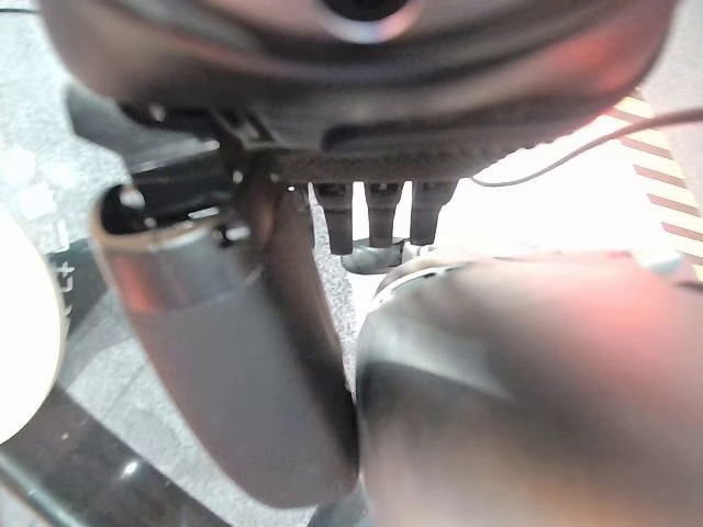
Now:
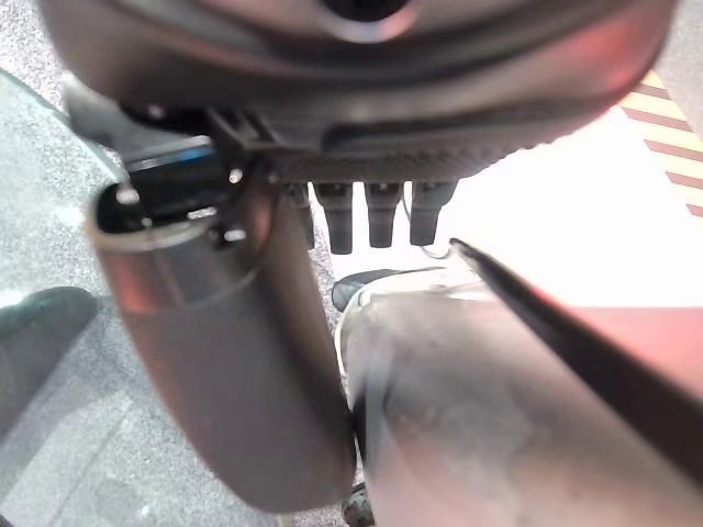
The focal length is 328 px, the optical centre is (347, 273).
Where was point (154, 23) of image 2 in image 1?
on the gripper
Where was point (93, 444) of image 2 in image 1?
[125, 377]
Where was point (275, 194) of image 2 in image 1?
on the gripper
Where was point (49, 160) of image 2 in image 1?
hidden
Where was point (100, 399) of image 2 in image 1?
[131, 338]
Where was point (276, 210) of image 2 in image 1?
on the gripper
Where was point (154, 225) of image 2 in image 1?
on the gripper
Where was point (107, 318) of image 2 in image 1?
hidden
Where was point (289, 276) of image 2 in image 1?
on the gripper
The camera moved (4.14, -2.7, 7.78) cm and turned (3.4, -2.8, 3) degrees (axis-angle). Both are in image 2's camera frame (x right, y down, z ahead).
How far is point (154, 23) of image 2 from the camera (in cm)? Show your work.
Match in image 1: it moves with the camera, so can't triangulate
Estimated depth ≈ 3.8 cm
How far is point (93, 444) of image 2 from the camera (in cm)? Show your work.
Match in image 1: (125, 377)
Lens distortion: small
With the camera's turn undone = (125, 377) rotated by (-3.4, 2.8, -3) degrees = (149, 406)
Shift in x = 149 − 93 = 56 px
Pixels from centre = 149 − 347 = -198 px
Depth = (focal length × move right − pixels from centre × move ahead) / shift = (328 × 4.14 − (-198) × 7.78) / 56 = (1357.92 − (-1540.44)) / 56 = 2898.36 / 56 = 51.8 cm
